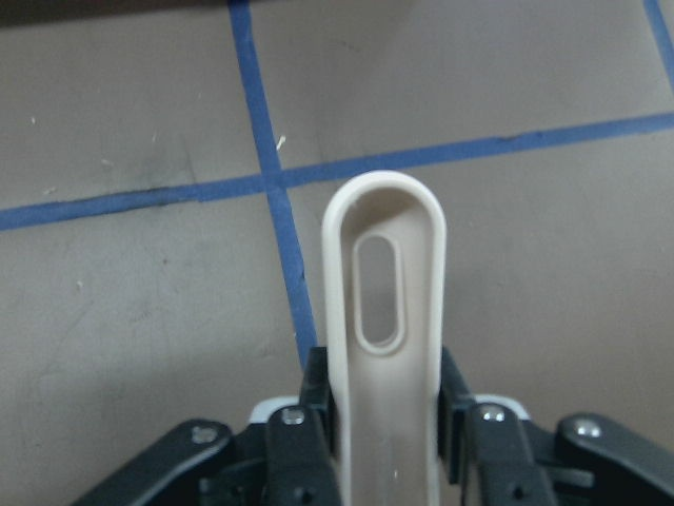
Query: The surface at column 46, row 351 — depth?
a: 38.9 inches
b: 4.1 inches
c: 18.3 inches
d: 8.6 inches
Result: d
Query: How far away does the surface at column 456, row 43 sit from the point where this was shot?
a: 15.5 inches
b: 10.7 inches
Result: b
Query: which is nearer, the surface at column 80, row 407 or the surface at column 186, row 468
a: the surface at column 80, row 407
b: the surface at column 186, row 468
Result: b
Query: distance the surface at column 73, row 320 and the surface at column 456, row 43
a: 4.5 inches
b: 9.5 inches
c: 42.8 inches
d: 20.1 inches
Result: b
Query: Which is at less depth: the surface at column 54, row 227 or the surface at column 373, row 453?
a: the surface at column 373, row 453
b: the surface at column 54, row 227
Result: a
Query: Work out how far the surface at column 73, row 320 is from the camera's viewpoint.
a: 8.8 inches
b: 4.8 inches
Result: a
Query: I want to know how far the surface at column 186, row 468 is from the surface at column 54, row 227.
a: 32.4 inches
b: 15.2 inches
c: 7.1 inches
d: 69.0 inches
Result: c
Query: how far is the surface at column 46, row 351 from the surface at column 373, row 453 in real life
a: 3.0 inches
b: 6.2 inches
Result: b
